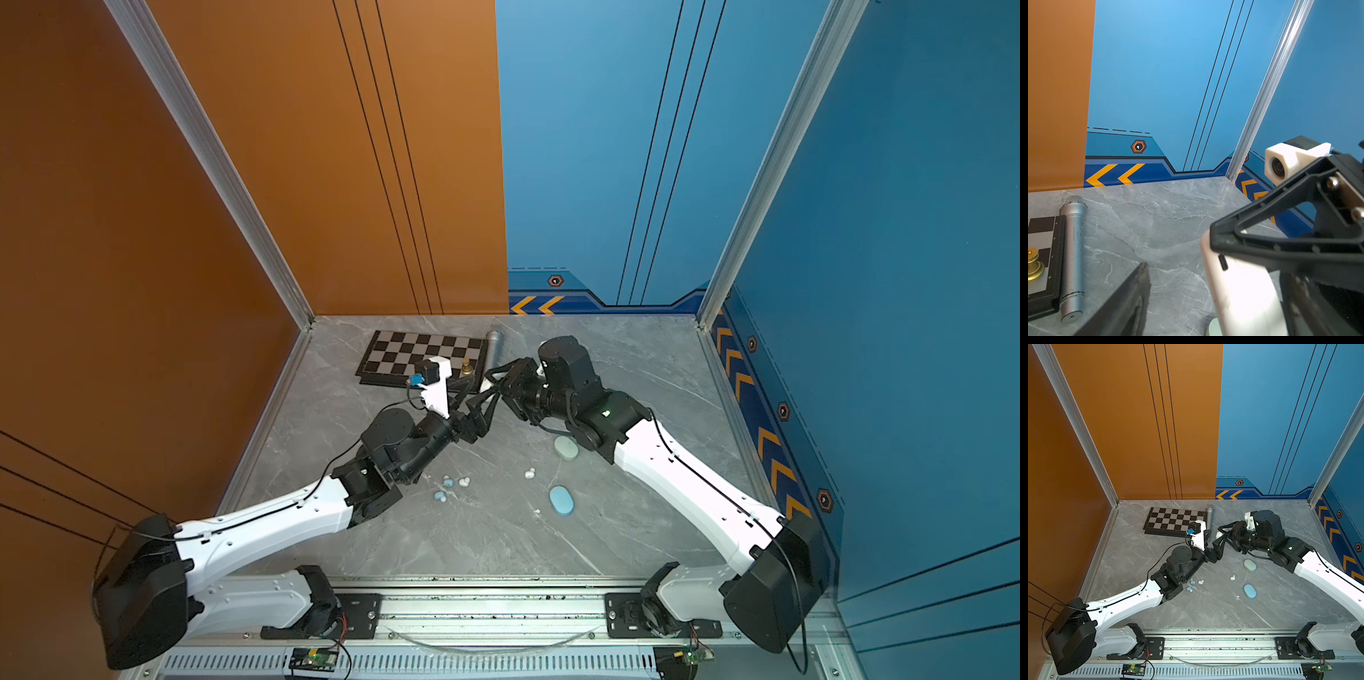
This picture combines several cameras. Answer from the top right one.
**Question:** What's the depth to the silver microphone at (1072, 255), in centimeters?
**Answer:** Close to 35.5 cm.

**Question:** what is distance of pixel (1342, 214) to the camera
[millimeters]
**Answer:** Roughly 83 mm from the viewpoint.

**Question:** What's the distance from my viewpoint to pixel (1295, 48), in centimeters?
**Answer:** About 64.9 cm.

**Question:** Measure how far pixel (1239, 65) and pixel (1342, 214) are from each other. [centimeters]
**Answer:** That's roughly 66.0 cm.

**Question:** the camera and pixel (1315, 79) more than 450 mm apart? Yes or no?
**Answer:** Yes.

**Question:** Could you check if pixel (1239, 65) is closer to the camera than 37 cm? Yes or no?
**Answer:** No.

